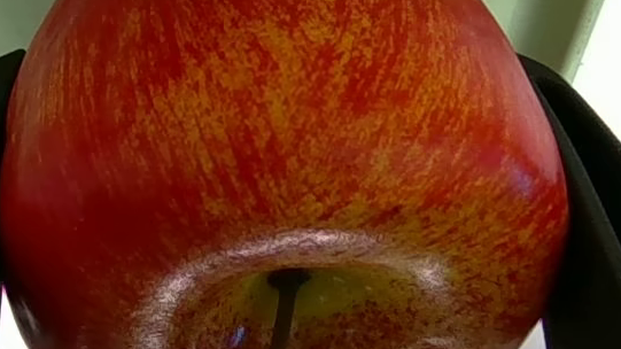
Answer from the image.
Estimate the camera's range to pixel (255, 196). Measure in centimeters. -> 8 centimetres.
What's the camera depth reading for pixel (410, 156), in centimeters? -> 8 centimetres.
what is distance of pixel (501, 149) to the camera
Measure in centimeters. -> 9 centimetres.
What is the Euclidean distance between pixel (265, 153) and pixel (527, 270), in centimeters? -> 4 centimetres.
